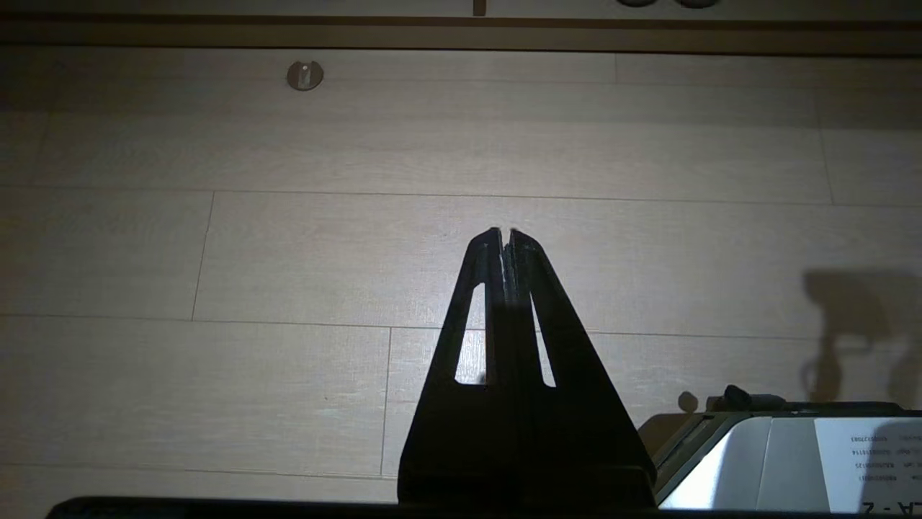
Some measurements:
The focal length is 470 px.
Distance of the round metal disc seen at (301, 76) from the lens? Roughly 0.749 meters.
